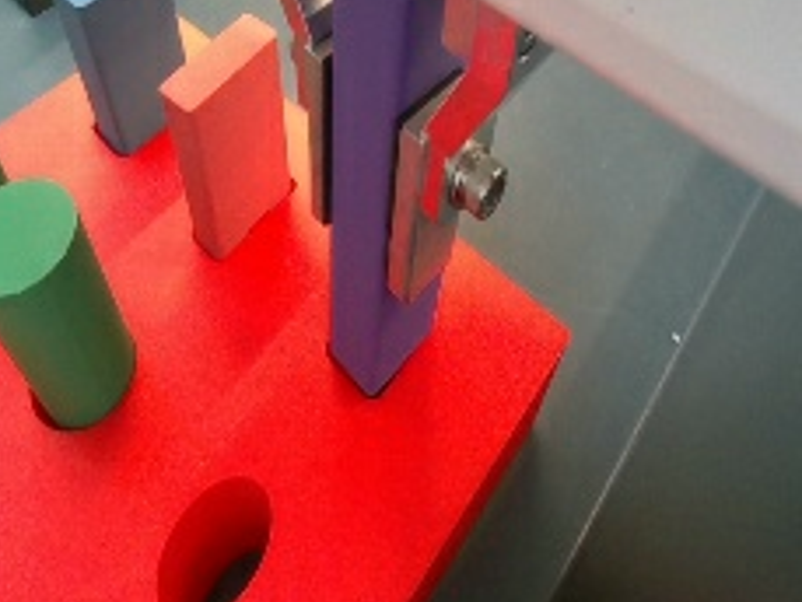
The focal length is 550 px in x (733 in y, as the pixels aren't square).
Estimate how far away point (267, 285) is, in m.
0.200
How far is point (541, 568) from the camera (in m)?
0.204
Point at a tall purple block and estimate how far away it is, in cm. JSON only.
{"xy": [390, 8], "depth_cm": 10.4}
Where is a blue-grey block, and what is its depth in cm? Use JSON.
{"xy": [120, 29], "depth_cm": 20.5}
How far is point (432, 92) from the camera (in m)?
0.119
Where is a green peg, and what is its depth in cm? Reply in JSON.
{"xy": [26, 257], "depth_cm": 14.1}
